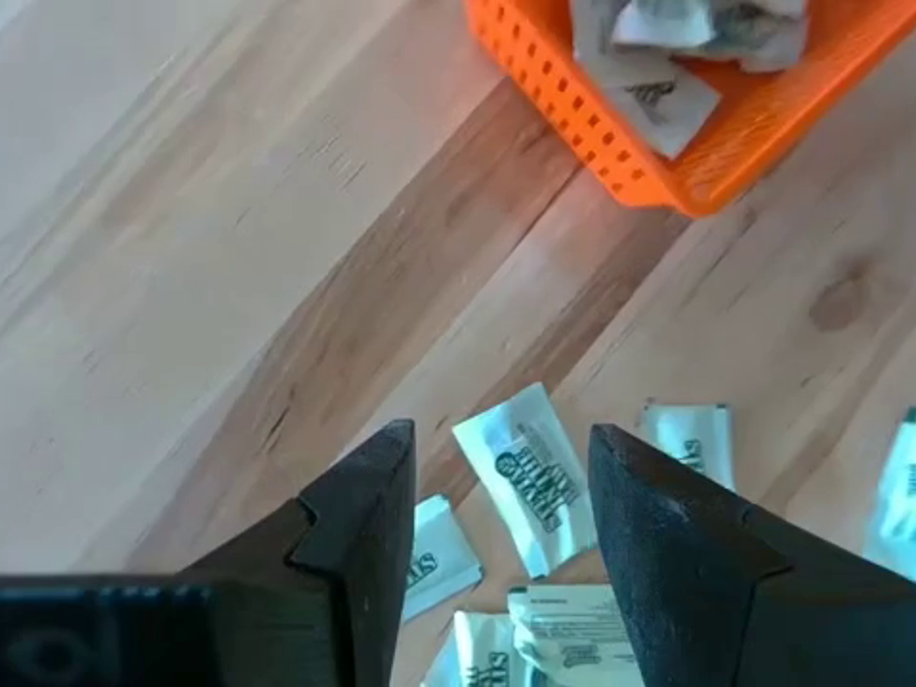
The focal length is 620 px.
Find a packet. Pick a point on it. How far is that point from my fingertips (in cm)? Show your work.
Where the fingertips would meet: at (512, 459), depth: about 11.0 cm
Packet: at (527, 476), depth: about 21.9 cm
Forward = object depth - fingertip depth = 21.9 - 11.0 = 10.9 cm
Right of the fingertips: about 1.6 cm
Down from the fingertips: about 2.5 cm
Straight-line distance = sqrt(forward^2 + right^2 + down^2) = sqrt(10.9^2 + 1.6^2 + 2.5^2) = 11.3 cm
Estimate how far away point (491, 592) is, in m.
0.220
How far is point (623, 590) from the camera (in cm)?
9.0
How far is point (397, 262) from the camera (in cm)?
21.9
